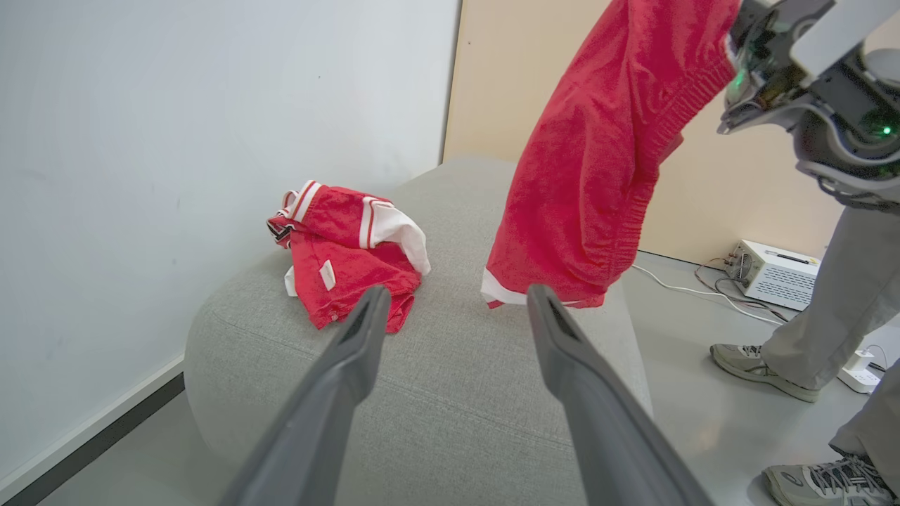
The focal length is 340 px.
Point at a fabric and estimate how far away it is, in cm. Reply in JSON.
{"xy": [651, 69], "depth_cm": 19.4}
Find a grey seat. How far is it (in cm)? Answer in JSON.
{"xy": [460, 441], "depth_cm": 31.6}
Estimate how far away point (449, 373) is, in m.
0.341
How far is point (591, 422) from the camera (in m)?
0.068
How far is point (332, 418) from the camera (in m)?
0.069
